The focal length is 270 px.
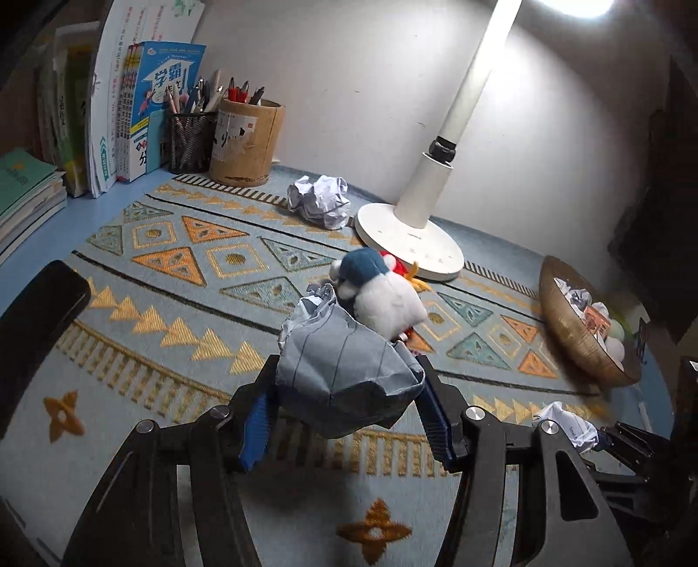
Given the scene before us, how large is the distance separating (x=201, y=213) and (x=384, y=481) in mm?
306

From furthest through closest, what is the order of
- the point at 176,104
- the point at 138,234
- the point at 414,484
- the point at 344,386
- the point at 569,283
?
1. the point at 569,283
2. the point at 176,104
3. the point at 138,234
4. the point at 414,484
5. the point at 344,386

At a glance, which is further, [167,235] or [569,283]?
[569,283]

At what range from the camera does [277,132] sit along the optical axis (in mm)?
313

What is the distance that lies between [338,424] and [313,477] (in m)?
0.06

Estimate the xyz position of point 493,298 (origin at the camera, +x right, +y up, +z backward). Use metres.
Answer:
(0.200, -0.010, -0.326)

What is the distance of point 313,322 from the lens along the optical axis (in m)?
0.10

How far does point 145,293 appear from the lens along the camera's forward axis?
0.552 feet

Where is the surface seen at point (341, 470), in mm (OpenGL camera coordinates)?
(-3, -103, -130)

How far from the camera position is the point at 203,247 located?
0.745ft

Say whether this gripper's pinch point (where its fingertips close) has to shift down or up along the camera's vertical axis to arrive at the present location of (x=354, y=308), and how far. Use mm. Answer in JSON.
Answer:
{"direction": "up", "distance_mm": 22}

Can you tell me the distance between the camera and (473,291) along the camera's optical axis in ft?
1.05

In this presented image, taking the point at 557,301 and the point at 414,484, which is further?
the point at 557,301

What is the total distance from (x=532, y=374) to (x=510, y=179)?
31.4 centimetres

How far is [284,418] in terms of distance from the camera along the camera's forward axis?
0.14 m

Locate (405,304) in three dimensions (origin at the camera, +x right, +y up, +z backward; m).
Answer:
(0.044, -0.010, -0.198)

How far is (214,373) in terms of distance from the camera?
14.9cm

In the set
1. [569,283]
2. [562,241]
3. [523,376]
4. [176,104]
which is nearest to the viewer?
[523,376]

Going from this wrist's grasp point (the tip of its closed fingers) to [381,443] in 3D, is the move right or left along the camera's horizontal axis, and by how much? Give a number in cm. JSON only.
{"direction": "right", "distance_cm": 2.3}

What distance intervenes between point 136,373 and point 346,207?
0.864ft

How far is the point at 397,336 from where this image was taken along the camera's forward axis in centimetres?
20.2

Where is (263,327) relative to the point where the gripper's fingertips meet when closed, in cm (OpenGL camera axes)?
(-5.9, 0.8, -5.7)

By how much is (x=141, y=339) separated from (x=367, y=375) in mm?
159

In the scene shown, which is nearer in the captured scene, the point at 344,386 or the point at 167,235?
the point at 344,386

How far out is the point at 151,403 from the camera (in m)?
0.12

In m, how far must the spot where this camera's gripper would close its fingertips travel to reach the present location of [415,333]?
0.12

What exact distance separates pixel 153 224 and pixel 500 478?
0.33m
